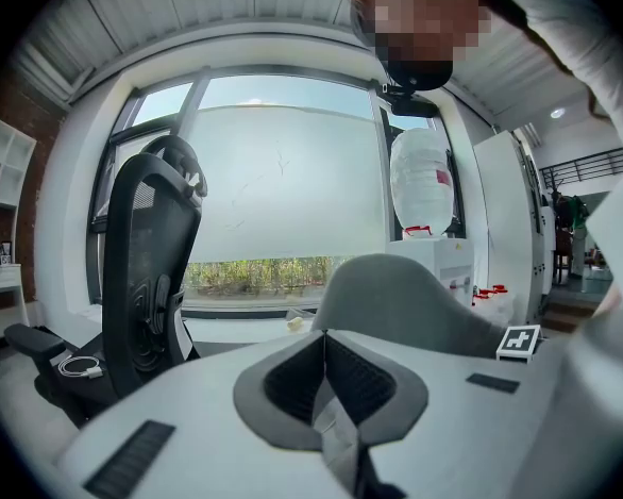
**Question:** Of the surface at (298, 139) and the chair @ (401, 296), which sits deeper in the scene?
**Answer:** the surface at (298, 139)

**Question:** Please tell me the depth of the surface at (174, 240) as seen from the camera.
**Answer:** 44.6 centimetres

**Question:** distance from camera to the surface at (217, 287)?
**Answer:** 106.5 centimetres

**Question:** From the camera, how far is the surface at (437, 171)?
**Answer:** 49.0 centimetres

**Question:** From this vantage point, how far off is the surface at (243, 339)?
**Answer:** 69.1 centimetres

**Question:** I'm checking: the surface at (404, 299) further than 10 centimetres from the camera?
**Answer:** yes

